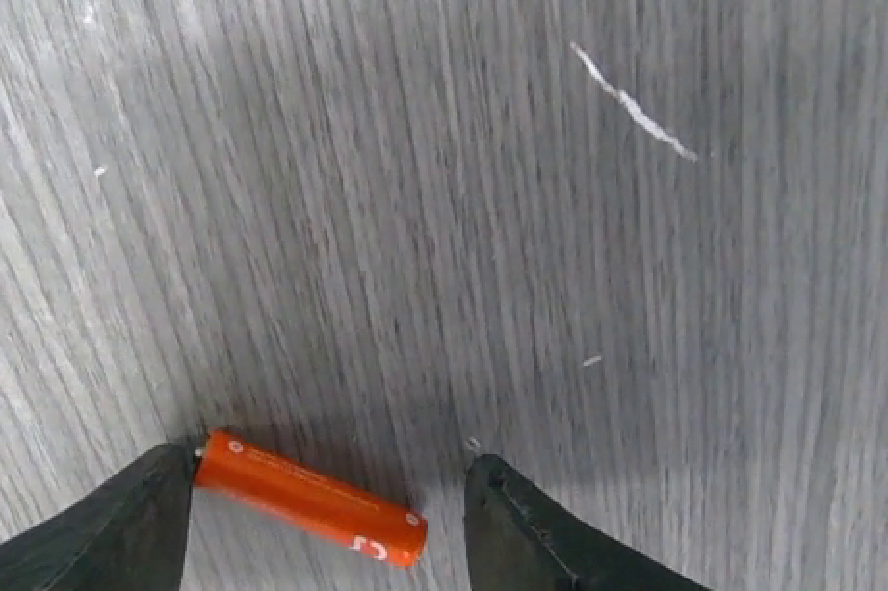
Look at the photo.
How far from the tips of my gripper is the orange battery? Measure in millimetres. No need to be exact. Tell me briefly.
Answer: The gap is 8 millimetres.
